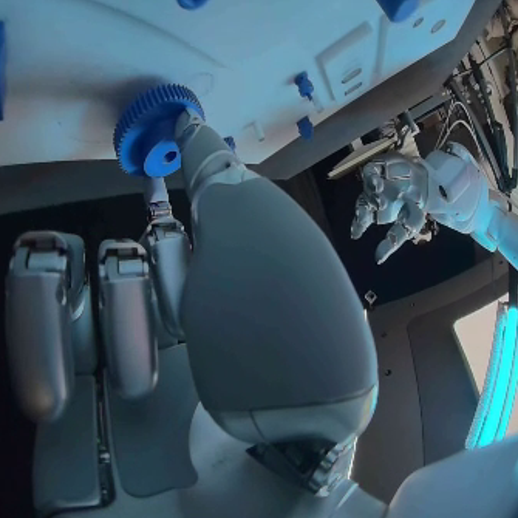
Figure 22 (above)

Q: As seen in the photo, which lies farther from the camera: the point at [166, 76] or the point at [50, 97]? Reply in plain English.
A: I'd go with the point at [166, 76].
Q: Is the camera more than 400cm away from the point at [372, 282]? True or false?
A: False
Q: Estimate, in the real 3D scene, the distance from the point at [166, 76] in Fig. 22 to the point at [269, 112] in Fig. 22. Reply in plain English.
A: Roughly 13.6cm in a straight line.
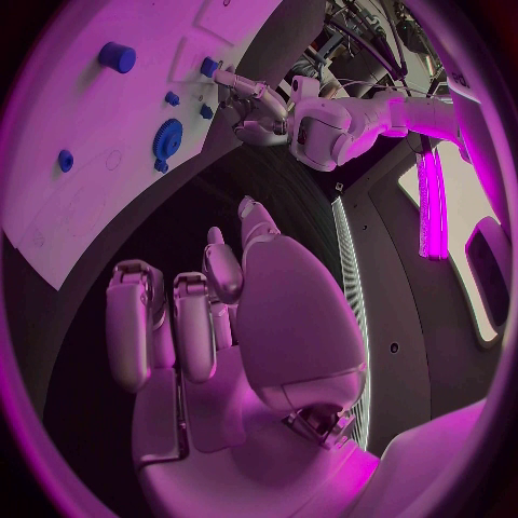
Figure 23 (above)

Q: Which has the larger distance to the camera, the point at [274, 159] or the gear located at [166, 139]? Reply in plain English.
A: I'd go with the point at [274, 159].
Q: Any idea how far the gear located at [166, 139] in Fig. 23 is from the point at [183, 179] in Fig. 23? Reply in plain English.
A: Best guess: 22.5cm.
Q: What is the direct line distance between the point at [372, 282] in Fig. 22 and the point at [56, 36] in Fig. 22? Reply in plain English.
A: Approximately 319.6cm.
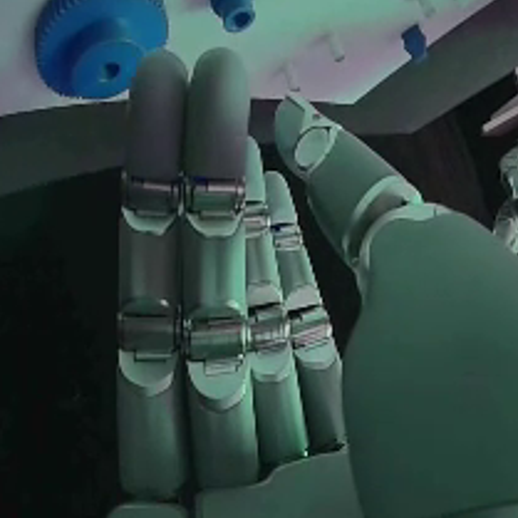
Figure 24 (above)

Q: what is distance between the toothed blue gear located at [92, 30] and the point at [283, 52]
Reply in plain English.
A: About 14.6cm.
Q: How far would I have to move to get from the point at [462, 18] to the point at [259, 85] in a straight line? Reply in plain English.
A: 21.2cm
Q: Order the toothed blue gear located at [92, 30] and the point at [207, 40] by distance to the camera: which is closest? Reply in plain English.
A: The toothed blue gear located at [92, 30], it seems.
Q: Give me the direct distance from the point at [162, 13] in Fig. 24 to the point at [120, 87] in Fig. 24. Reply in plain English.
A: Straight line: 3.3cm.
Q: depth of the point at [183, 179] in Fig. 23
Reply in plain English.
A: Looks like 38.5cm.
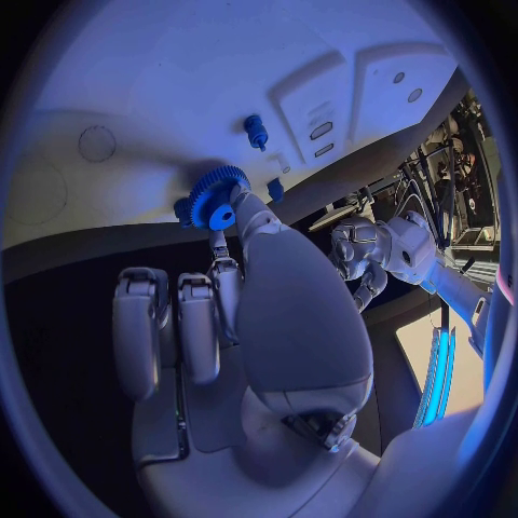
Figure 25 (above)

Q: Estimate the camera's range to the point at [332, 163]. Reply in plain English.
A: 20.1cm from the camera.
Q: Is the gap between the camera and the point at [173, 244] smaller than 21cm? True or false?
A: False
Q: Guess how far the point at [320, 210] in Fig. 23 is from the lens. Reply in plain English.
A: It's about 210.2cm away.
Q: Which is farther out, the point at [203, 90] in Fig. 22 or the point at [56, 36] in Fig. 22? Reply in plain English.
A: Probably the point at [203, 90] in Fig. 22.
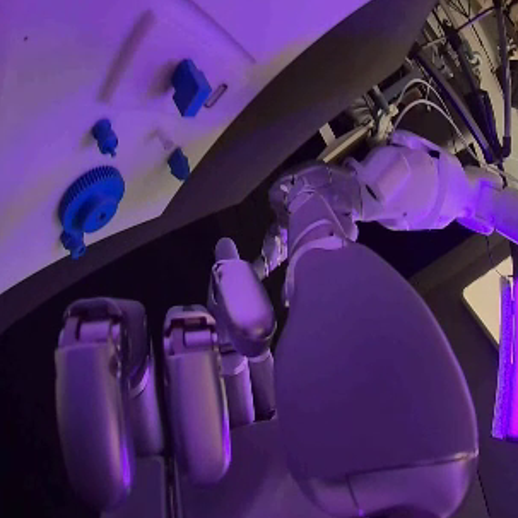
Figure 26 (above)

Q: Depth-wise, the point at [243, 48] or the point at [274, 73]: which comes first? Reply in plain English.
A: Pretty sure it's the point at [243, 48].
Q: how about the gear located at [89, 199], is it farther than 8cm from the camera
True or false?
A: True
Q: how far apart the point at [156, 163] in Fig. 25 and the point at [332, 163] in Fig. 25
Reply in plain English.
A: They're about 24.1cm apart.
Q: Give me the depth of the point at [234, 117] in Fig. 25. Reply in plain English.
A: 7.9cm, roughly.
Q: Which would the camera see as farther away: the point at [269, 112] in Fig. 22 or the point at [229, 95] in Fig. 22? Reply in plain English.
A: The point at [269, 112] in Fig. 22.
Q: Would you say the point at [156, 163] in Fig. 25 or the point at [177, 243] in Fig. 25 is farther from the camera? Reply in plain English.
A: The point at [177, 243] in Fig. 25, by depth.
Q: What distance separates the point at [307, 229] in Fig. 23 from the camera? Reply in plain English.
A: Estimated at 149.6cm.
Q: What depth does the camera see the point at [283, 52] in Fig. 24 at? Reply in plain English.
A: Close to 23.0cm.
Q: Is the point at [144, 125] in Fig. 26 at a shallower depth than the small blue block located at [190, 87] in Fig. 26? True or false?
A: False
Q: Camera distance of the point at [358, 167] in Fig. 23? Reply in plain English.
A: 228.8cm, roughly.
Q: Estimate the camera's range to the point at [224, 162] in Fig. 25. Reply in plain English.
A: It's about 12.0cm away.
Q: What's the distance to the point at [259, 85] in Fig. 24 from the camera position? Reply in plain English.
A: I'd estimate 26.2cm.
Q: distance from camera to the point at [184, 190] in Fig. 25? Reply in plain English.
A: Close to 12.9cm.
